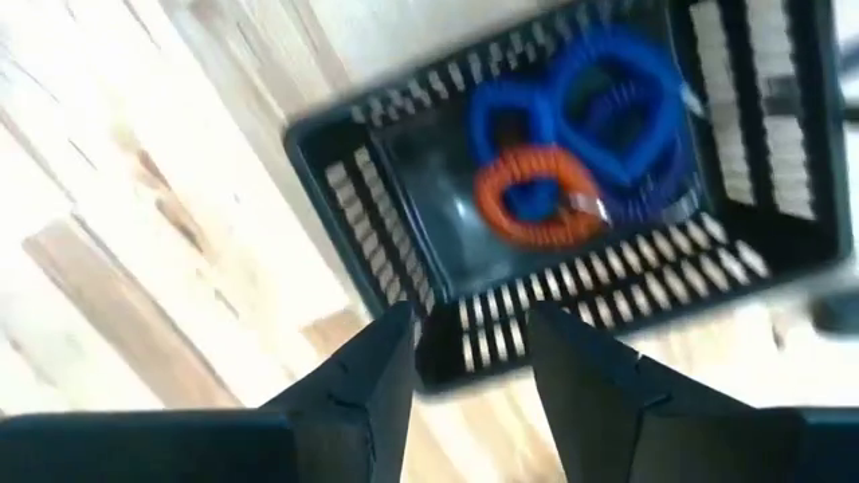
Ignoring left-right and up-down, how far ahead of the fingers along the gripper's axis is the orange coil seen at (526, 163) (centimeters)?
6.1
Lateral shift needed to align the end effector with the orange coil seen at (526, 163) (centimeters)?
right 2.1
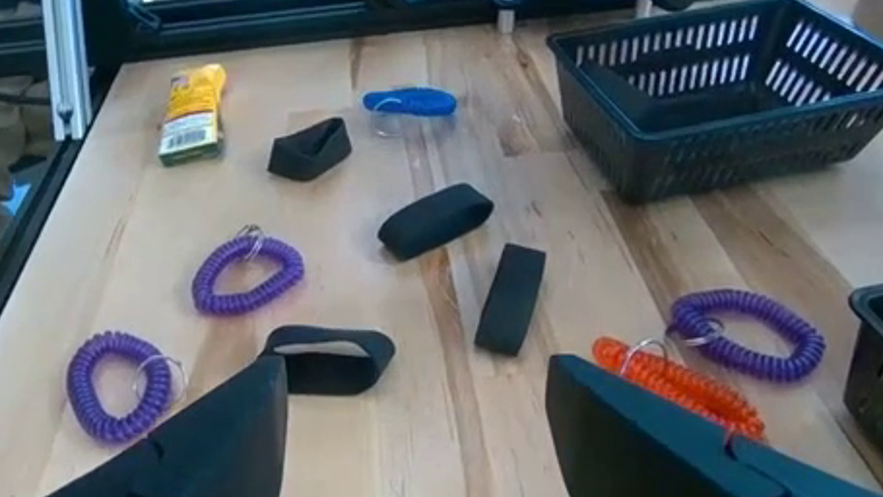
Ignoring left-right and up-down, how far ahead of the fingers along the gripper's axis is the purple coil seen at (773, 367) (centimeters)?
12.3
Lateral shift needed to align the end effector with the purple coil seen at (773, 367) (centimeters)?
right 14.9
